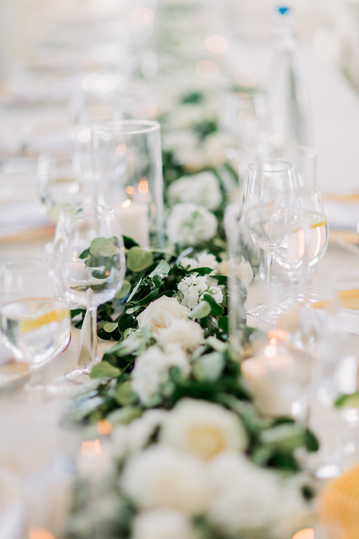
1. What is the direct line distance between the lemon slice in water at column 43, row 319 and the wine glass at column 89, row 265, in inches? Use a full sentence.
Measured in 3D, the distance from the lemon slice in water at column 43, row 319 to the wine glass at column 89, row 265 is 3.6 inches.
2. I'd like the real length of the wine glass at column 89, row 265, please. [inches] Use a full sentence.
From one end to the other, the wine glass at column 89, row 265 is roughly 7.8 inches.
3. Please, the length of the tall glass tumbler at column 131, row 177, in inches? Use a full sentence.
The overall length of the tall glass tumbler at column 131, row 177 works out to 7.4 inches.
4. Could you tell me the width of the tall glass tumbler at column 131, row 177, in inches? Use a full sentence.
The span of the tall glass tumbler at column 131, row 177 from edge to edge is 3.9 inches.
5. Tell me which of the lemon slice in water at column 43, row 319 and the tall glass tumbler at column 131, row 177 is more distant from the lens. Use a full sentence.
Ranking the lemon slice in water at column 43, row 319 and the tall glass tumbler at column 131, row 177 by depth, the farther comes out as the tall glass tumbler.
